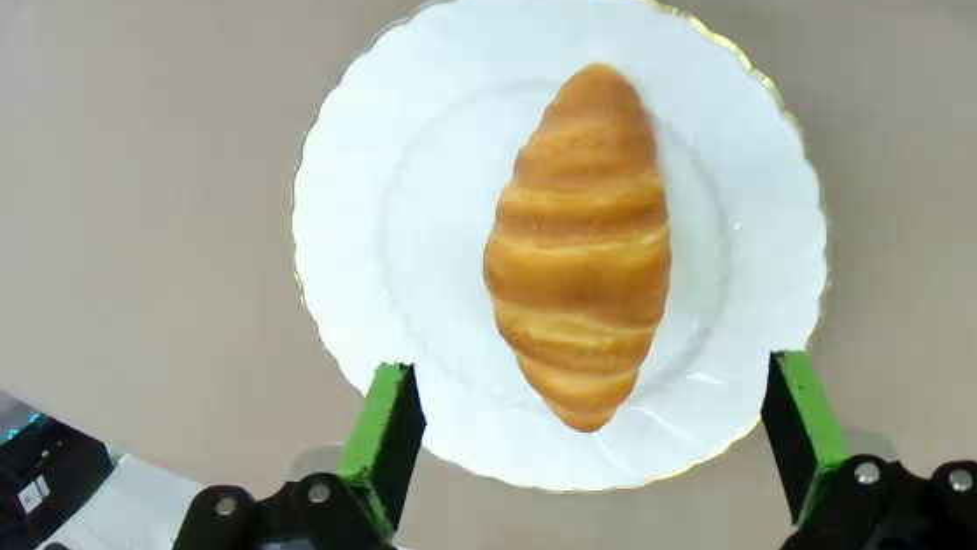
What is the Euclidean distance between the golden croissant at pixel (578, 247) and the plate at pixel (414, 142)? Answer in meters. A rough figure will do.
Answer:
0.08 meters
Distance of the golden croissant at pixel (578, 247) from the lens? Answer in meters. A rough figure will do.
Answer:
0.21 meters
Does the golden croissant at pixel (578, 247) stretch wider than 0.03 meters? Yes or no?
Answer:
Yes
